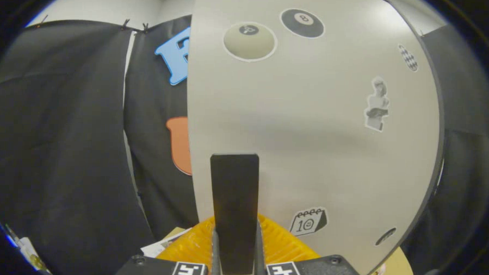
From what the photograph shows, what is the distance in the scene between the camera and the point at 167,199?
832 millimetres

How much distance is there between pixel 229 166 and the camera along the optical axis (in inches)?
4.22

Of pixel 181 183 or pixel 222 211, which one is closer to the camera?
pixel 222 211

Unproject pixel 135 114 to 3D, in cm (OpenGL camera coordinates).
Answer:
(-58.7, 16.1, -83.1)

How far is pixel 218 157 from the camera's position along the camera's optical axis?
0.107m

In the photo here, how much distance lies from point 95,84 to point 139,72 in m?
0.271

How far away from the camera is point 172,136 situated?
814mm

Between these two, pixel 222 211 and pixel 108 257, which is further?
pixel 108 257

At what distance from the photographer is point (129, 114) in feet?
2.732

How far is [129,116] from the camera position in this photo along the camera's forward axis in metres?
0.833

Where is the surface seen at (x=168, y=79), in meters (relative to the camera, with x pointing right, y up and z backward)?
(-0.384, 0.347, -0.816)

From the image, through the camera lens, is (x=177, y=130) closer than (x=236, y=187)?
No

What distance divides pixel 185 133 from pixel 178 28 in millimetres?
714

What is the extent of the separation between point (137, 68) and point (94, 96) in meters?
0.312

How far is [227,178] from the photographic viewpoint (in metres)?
0.107

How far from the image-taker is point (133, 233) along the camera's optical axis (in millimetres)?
765

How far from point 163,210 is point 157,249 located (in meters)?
0.407
